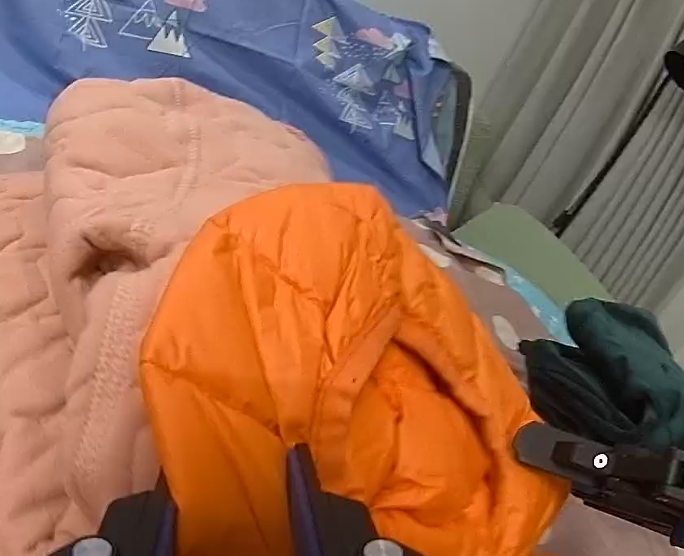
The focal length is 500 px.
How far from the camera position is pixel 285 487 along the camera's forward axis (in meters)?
0.105

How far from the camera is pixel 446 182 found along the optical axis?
1308 mm

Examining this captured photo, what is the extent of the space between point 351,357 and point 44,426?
0.103 meters

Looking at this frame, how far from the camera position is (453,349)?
0.177 metres

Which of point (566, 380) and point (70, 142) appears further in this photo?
point (566, 380)

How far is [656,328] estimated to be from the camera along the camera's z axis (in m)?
0.586

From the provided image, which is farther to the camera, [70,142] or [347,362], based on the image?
[70,142]

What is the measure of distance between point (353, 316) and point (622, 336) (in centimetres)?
50.5

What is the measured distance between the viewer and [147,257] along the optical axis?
14.8 centimetres

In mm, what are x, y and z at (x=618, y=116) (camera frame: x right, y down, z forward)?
(816, -473, 1225)

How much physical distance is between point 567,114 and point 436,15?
0.471 m

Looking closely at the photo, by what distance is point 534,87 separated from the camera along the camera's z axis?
1447 millimetres

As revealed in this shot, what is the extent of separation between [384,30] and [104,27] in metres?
0.632

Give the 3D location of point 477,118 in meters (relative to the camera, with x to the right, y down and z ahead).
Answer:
(0.414, -0.469, 1.385)

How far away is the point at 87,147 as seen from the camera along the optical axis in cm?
18.9

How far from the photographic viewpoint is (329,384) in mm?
125

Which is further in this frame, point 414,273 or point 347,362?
point 414,273

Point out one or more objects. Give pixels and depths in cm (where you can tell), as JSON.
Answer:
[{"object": "pink quilted jacket", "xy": [74, 304]}, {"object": "orange hooded puffer jacket", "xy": [316, 337], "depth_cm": 12.9}, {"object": "dark green garment", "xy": [616, 369], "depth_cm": 47.6}]
